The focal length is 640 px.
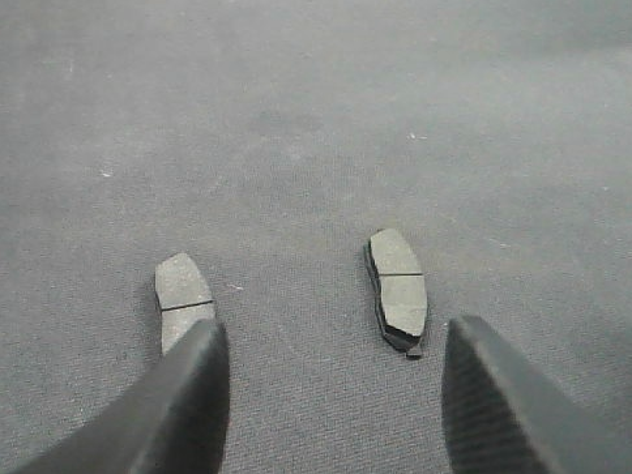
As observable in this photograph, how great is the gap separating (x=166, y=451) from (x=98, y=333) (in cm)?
34.2

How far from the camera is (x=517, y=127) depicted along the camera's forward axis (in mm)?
631

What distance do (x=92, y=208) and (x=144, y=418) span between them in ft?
1.397

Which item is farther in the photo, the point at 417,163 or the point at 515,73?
the point at 515,73

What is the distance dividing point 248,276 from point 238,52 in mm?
323

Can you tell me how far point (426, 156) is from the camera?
0.579m

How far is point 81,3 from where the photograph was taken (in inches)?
28.80

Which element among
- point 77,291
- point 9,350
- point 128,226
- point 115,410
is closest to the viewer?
point 115,410

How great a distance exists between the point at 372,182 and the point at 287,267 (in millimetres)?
126

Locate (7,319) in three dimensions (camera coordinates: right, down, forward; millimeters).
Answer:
(-190, 50, 409)

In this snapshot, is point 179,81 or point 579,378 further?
point 179,81

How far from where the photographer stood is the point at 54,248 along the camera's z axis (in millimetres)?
454

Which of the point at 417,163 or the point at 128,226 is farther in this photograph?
the point at 417,163

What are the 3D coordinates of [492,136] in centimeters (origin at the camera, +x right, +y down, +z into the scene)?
(17.1, -9.7, 61.4)

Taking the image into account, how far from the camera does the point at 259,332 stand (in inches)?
16.54

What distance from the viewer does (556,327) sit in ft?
1.469

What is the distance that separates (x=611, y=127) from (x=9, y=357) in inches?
22.61

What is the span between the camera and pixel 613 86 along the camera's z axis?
714 mm

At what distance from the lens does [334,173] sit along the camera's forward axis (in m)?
0.547

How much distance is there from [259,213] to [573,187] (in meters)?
0.282

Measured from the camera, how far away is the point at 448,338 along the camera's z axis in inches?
4.76

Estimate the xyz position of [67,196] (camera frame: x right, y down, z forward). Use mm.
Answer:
(-187, -31, 493)

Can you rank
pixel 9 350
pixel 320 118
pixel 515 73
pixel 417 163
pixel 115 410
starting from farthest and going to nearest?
pixel 515 73 → pixel 320 118 → pixel 417 163 → pixel 9 350 → pixel 115 410
